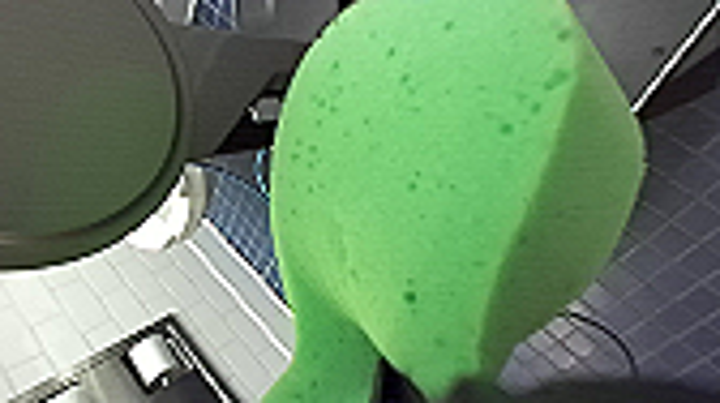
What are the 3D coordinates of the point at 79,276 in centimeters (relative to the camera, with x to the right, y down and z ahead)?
(-78.9, 20.9, 108.5)

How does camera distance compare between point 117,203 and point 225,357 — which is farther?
point 225,357

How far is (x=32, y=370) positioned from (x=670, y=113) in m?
1.389

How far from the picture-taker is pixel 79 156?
145mm

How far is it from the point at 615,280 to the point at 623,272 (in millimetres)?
21

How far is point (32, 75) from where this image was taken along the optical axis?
0.445ft

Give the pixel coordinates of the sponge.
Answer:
(452, 195)

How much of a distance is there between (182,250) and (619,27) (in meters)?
1.263

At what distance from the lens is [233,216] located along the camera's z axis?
1257 mm

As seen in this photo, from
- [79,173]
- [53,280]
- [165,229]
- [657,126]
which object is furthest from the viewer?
[53,280]

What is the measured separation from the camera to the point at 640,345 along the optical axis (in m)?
0.656

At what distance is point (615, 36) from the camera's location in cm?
36.2

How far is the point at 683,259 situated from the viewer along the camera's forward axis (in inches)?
23.37

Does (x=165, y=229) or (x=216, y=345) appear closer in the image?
(x=165, y=229)

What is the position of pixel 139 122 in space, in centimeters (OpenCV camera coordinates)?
(-9.0, -3.5, 15.9)

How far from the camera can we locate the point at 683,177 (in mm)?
569

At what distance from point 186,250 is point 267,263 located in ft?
0.960

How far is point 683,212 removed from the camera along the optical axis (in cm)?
57.9
